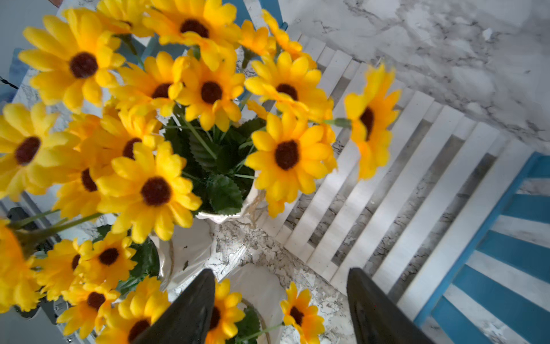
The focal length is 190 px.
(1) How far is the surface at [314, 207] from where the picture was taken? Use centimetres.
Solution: Close to 22.6 cm.
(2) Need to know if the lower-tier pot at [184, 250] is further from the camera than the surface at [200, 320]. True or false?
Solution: True.
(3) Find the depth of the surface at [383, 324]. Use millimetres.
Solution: Its depth is about 60 mm.
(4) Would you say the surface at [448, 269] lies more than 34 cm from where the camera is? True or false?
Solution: False.
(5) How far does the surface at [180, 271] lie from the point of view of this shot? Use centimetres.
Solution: Close to 20.5 cm.
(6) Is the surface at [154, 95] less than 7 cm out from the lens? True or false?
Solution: False.
